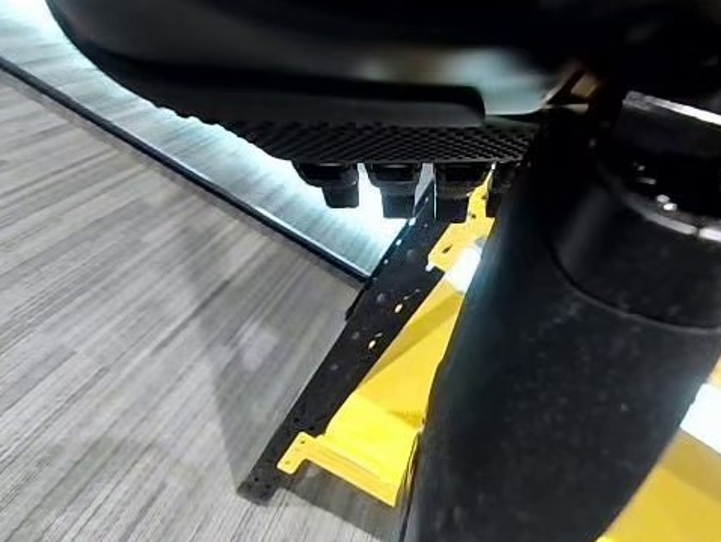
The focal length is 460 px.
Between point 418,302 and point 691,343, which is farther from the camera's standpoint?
point 418,302

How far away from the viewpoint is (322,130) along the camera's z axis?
7.9 centimetres

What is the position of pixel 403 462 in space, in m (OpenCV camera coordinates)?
(0.056, 0.249, 0.592)

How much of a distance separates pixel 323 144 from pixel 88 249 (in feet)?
2.928

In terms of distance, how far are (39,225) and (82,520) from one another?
1.624 ft

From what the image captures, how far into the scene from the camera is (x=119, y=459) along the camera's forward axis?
64.9 cm

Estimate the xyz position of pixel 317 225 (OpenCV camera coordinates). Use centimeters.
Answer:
(-10.4, -10.7, 114.2)

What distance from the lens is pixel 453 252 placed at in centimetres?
39.6

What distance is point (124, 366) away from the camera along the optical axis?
2.421 feet

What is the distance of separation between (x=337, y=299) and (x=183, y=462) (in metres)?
0.433

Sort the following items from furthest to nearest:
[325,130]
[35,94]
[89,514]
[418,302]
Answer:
[35,94], [89,514], [418,302], [325,130]

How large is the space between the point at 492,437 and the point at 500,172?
8.8cm

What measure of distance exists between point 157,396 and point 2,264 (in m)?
0.315

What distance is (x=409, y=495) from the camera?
0.098 meters

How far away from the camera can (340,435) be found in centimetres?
58.3

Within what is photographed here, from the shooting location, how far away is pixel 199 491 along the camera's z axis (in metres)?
0.657

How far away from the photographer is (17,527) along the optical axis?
0.563m

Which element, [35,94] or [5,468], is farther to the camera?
[35,94]

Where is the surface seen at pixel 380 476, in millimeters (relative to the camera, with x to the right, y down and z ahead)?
(26, 255, 572)

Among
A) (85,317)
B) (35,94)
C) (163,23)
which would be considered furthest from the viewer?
(35,94)

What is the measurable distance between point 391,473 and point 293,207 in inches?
28.85

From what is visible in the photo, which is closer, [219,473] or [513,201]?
[513,201]

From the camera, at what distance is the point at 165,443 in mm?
683
